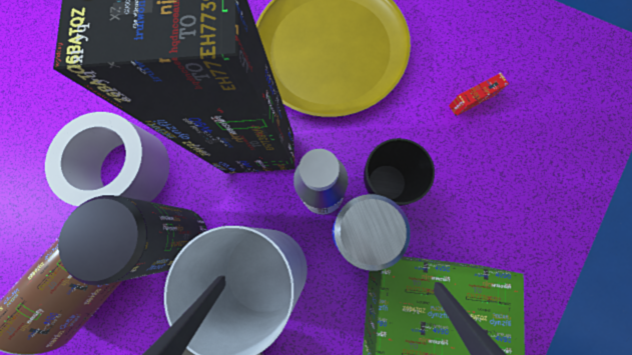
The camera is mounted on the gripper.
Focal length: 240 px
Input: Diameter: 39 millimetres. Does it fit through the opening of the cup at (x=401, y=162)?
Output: yes
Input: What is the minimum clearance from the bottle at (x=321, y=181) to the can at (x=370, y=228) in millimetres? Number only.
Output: 9
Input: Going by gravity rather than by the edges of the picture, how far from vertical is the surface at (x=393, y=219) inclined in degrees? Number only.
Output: 90
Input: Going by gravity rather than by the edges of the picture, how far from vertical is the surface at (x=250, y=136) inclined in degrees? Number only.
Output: 0
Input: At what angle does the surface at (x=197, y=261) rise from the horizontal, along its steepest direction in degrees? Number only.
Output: 90
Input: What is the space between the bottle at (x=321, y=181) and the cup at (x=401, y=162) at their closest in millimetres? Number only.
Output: 22
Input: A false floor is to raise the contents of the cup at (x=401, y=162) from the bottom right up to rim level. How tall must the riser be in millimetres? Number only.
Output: 56
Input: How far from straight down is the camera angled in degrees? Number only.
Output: 14
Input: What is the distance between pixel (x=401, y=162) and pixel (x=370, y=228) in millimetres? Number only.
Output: 155
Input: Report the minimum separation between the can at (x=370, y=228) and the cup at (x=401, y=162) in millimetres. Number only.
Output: 14
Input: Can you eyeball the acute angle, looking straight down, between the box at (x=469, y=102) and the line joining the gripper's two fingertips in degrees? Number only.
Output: 29
